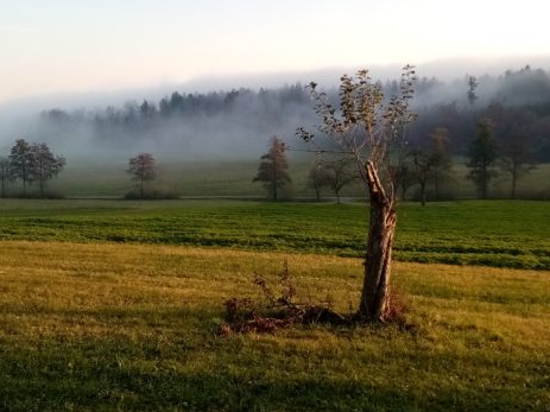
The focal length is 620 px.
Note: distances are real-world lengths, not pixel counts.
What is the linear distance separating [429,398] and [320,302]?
503 cm

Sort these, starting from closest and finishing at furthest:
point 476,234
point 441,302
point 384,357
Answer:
point 384,357 → point 441,302 → point 476,234

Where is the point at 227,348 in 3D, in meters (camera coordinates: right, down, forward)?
(-0.68, 2.02, 8.71)

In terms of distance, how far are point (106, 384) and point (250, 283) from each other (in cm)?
922

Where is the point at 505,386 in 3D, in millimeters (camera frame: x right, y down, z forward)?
(2845, 2234, 7698)

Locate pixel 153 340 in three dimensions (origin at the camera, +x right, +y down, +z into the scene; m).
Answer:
(-1.80, 1.99, 9.08)

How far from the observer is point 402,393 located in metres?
7.22

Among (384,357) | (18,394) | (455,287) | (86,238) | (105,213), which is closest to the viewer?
(18,394)

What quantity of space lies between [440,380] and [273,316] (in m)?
3.65

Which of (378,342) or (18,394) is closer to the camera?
(18,394)

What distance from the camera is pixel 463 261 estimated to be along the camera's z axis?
2734 centimetres

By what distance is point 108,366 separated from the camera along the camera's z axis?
7.82 meters

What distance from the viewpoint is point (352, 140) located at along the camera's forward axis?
36.4ft

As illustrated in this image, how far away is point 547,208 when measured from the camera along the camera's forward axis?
207 feet

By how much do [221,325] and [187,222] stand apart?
36.2m

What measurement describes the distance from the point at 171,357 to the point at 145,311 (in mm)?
3102

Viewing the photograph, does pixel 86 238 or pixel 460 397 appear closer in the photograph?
pixel 460 397

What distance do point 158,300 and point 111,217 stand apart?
38.0m

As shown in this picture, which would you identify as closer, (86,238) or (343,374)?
(343,374)

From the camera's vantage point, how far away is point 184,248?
93.7 feet

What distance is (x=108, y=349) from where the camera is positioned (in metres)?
8.53

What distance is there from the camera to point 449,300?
1480 cm

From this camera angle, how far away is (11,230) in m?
36.3
